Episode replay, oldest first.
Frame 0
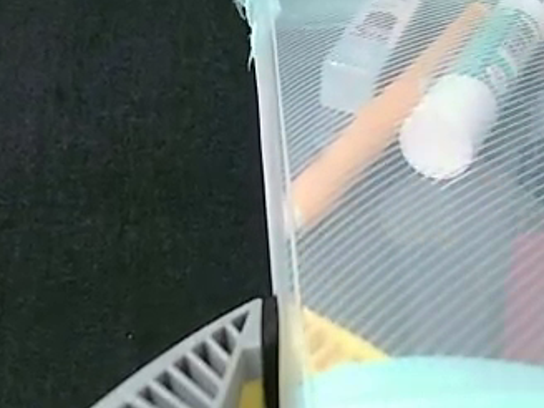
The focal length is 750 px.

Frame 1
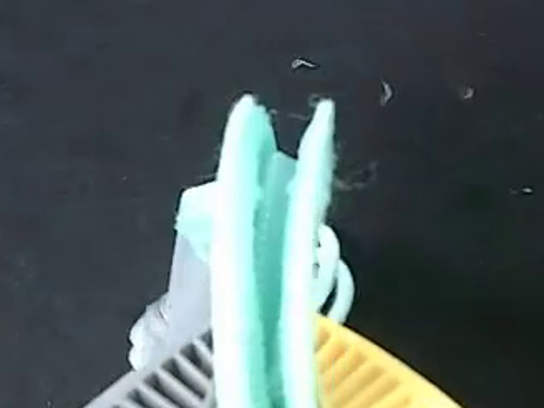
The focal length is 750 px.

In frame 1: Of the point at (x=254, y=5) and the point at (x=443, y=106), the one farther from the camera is the point at (x=254, y=5).
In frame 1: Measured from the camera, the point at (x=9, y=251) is 0.318m away.
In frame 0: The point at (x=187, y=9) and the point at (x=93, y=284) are 0.118m apart.
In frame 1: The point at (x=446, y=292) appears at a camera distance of 0.257m.
